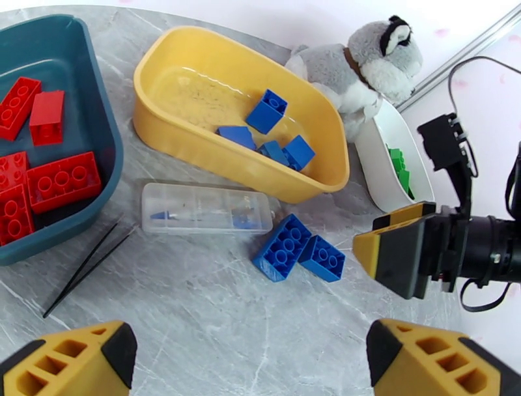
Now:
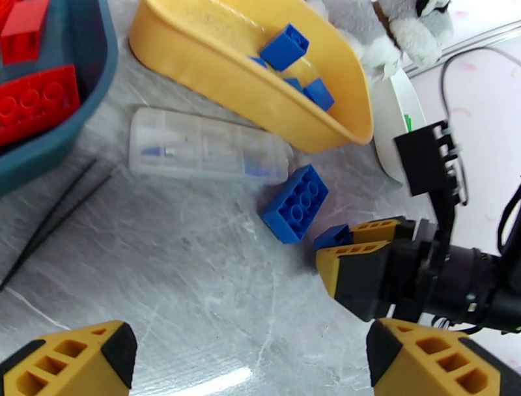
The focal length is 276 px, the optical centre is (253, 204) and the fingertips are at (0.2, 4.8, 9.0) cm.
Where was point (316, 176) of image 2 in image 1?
[299, 223]
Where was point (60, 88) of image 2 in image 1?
[85, 171]
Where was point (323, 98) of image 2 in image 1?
[303, 153]
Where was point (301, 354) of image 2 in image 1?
[297, 375]
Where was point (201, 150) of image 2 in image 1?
[197, 212]
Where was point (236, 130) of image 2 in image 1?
[225, 193]
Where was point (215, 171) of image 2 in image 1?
[209, 228]
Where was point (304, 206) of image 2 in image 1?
[288, 250]
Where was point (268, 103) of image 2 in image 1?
[249, 170]
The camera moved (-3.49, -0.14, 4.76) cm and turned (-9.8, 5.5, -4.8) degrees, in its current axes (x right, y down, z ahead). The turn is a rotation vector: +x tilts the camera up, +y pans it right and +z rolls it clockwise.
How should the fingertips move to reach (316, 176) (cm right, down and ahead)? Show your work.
Match in image 1: (299, 223)
Lens distortion: small
Corrected for the turn = (299, 223) rotated by (9.8, -5.5, 4.8) degrees = (272, 178)
Shift in x = 272 - 316 = -44 px
Pixels from centre = 272 - 253 = 19 px
Depth = (focal length * move right - pixels from centre * move ahead) / shift = (276 * (-3.49) - 19 * 4.76) / (-44) = (-963.24 - 90.44) / (-44) = -1053.68 / (-44) = 23.9 cm
Right of the camera = (x - centre x) * depth / focal length = (316 - 253) * 23.9 / 276 = 5.5 cm
Down from the camera = (y - centre y) * depth / focal length = (176 - 204) * 23.9 / 276 = -2.4 cm
Offset = (right, down, depth) - fingertips = (5.5, -2.4, 23.9) - (0.2, 4.8, 9.0) = (5.3, -7.2, 14.9) cm
Between the fingers? no
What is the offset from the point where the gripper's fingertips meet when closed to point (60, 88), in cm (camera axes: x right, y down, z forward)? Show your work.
Match in image 1: (85, 171)
Lens distortion: too large to triangulate
Estimated depth ≈ 11.6 cm
Right of the camera ≈ -11.2 cm
Down from the camera ≈ -6.7 cm
Offset = (right, down, depth) - fingertips = (-11.2, -6.7, 11.6) - (0.2, 4.8, 9.0) = (-11.4, -11.5, 2.6) cm
Between the fingers? no
